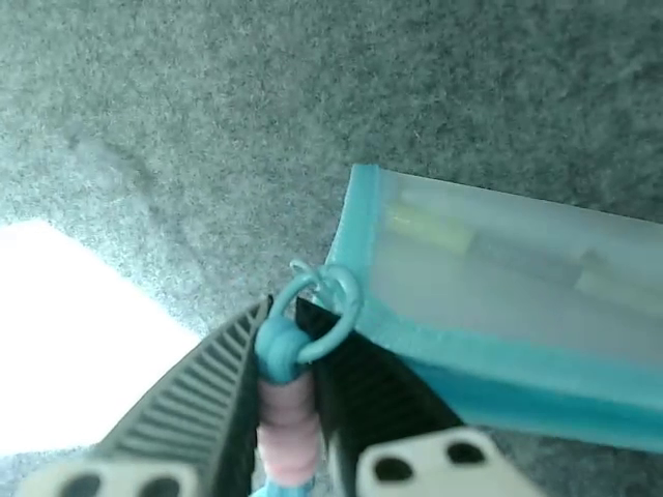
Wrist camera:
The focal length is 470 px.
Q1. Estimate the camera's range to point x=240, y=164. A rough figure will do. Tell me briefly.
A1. Point x=240, y=164 is at a depth of 21 centimeters.

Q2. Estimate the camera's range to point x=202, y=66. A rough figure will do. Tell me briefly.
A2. Point x=202, y=66 is at a depth of 20 centimeters.

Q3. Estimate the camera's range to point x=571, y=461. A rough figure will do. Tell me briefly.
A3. Point x=571, y=461 is at a depth of 22 centimeters.

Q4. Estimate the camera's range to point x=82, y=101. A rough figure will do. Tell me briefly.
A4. Point x=82, y=101 is at a depth of 21 centimeters.

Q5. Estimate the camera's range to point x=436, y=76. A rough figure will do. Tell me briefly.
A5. Point x=436, y=76 is at a depth of 19 centimeters.

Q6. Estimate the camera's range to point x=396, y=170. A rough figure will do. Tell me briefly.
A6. Point x=396, y=170 is at a depth of 20 centimeters.

